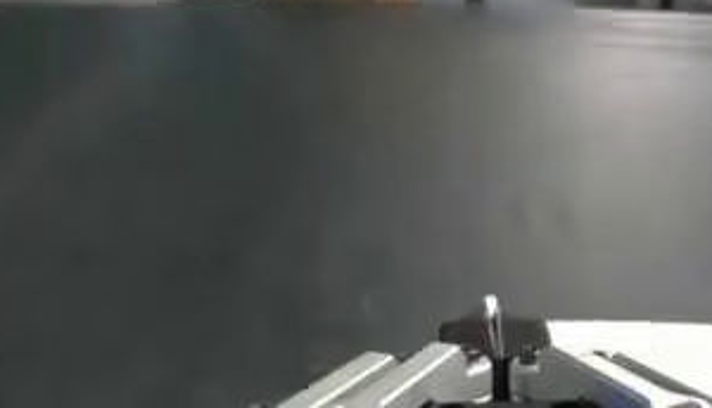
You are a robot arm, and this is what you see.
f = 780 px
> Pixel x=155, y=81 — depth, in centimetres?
43.3
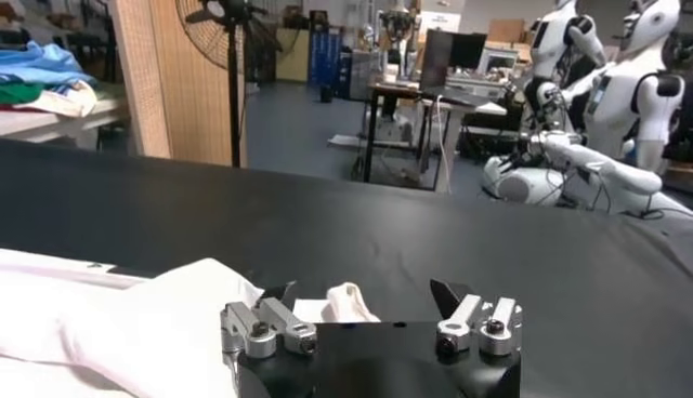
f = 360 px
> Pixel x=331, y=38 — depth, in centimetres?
672.5
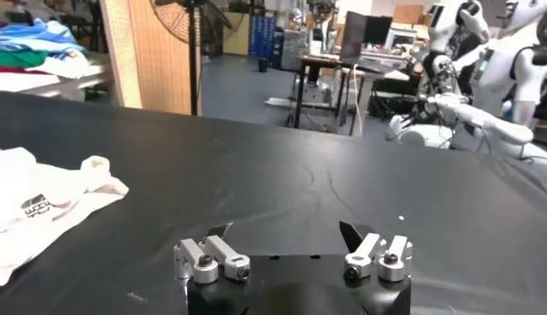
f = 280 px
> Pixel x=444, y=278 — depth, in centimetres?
27.8
